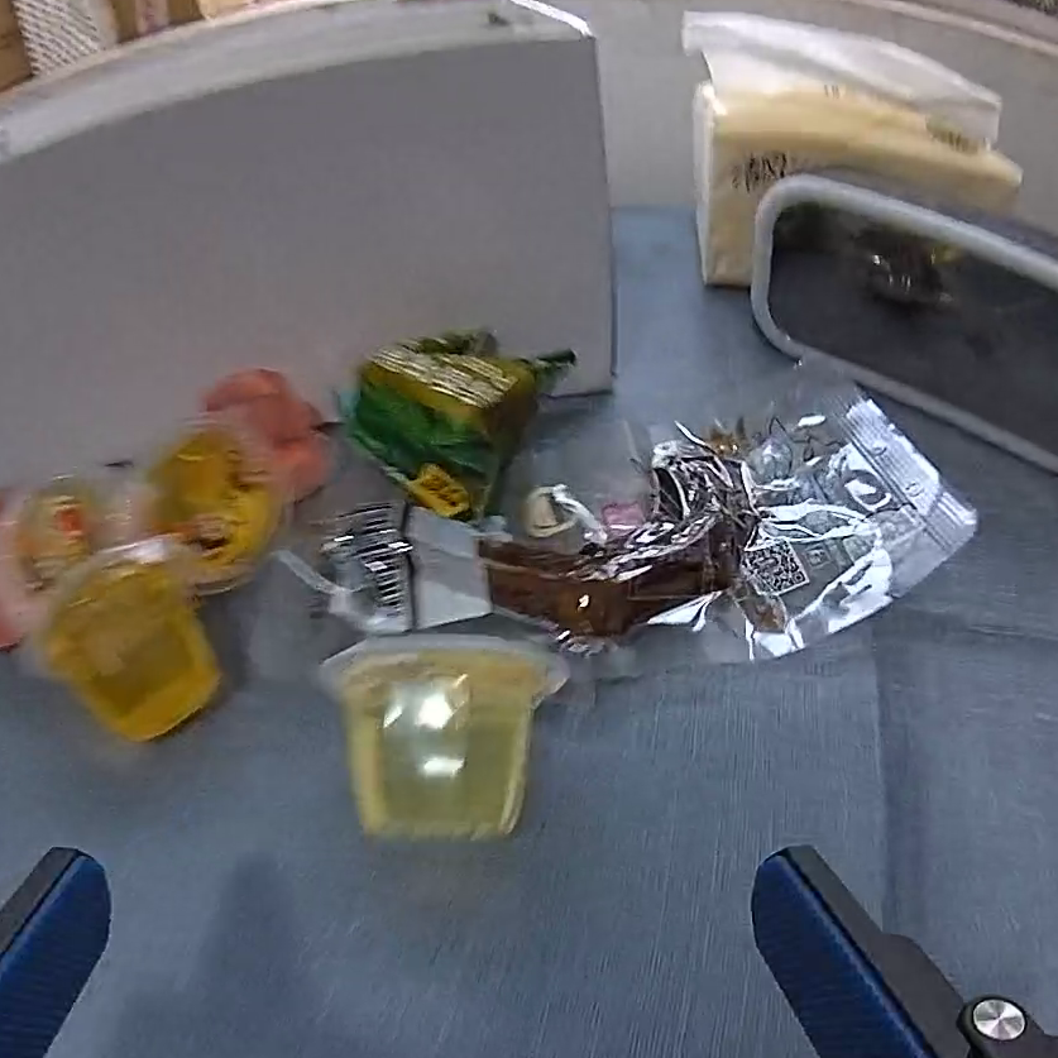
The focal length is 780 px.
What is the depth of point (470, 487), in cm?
20.4
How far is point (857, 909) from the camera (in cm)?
8.5
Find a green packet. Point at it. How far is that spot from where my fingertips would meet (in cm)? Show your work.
Where the fingertips would meet: at (429, 847), depth ≈ 12.9 cm
Green packet: at (440, 411), depth ≈ 20.2 cm
Forward = object depth − fingertip depth = 20.2 − 12.9 = 7.3 cm
Right of the fingertips ≈ 0.4 cm
Down from the fingertips ≈ -9.6 cm
Total distance = √(forward² + right² + down²) = √(7.3² + 0.4² + (-9.6)²) = 12.1 cm
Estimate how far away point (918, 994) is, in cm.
6.8
